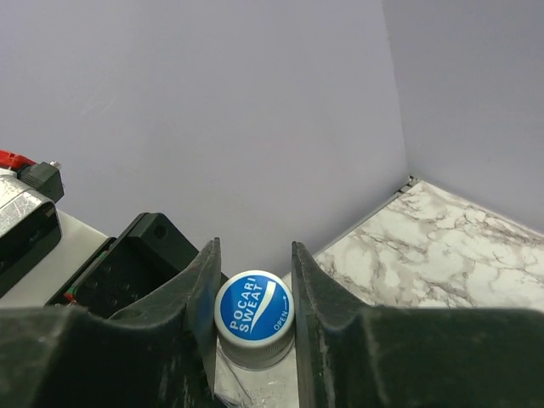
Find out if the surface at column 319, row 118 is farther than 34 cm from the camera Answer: Yes.
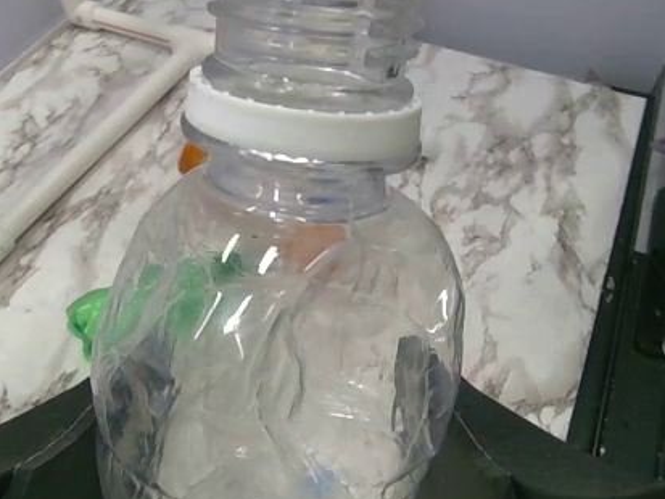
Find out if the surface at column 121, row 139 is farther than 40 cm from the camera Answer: Yes.
